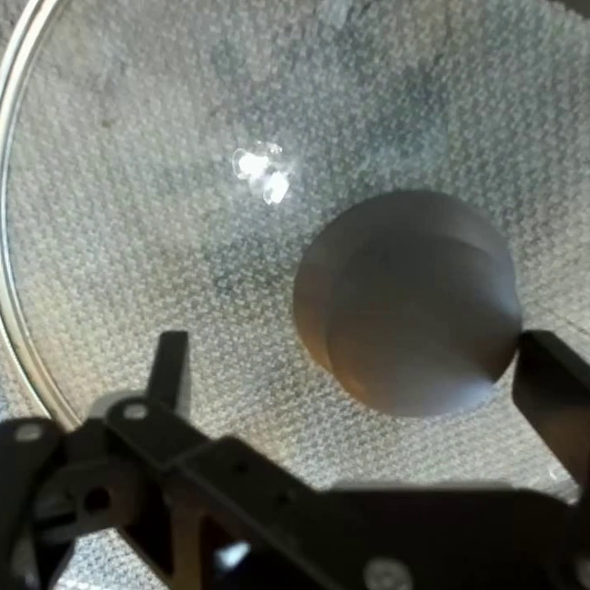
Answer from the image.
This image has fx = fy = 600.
knob (x, y)	(406,308)
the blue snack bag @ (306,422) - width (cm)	no blue snack bag in this image
